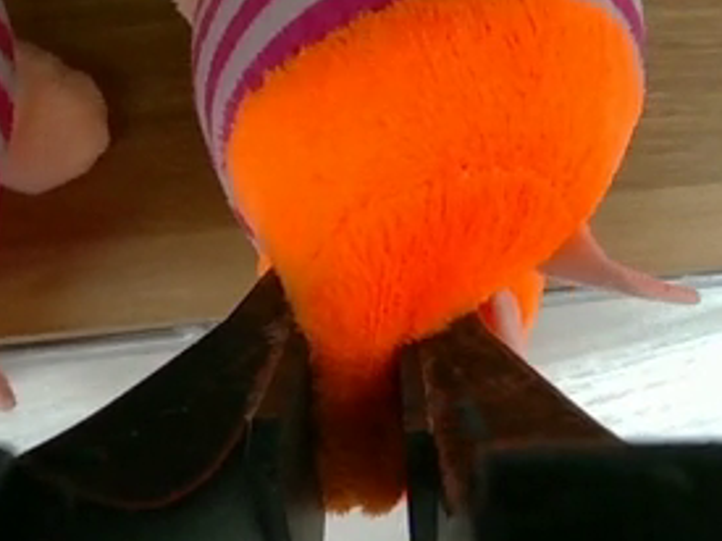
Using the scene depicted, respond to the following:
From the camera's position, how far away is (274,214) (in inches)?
4.41

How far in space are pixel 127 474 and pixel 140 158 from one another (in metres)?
0.15

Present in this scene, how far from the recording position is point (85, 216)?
21.4cm

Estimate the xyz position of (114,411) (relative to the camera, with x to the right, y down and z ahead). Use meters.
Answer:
(-0.021, 0.012, 0.091)

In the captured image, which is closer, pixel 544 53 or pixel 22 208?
pixel 544 53

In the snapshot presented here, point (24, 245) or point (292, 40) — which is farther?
point (24, 245)

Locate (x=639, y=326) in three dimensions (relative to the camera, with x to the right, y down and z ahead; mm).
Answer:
(63, 12, 231)

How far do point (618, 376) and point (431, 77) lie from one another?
142 millimetres

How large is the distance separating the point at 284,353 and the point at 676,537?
76mm

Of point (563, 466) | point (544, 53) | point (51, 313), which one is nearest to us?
point (563, 466)

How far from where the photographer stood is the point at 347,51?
10.5cm

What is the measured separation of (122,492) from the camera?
67mm

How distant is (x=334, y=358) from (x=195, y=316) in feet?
0.35

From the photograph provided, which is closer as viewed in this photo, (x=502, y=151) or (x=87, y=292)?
(x=502, y=151)

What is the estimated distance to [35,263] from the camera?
212mm

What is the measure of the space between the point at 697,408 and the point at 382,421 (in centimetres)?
13.7

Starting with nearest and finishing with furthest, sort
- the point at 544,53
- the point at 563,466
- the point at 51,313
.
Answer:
the point at 563,466 → the point at 544,53 → the point at 51,313

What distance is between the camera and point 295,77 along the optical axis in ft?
0.35

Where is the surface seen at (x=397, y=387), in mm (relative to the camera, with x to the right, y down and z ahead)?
(4, 12, 111)

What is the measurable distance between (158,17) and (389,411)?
137 millimetres

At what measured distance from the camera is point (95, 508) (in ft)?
0.17

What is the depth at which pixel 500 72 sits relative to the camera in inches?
4.05

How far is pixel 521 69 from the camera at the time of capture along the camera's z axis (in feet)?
0.34
